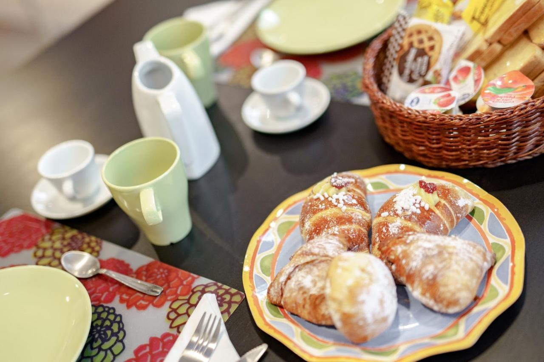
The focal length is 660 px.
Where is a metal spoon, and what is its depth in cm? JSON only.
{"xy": [93, 268], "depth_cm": 80.4}
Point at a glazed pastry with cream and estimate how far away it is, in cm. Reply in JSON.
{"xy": [420, 212], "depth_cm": 69.8}
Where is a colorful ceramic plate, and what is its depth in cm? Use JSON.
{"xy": [411, 315], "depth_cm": 65.8}
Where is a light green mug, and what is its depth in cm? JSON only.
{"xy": [151, 188], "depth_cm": 73.9}
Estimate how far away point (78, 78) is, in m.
1.173
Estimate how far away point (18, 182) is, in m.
0.985
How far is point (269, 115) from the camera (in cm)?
96.5
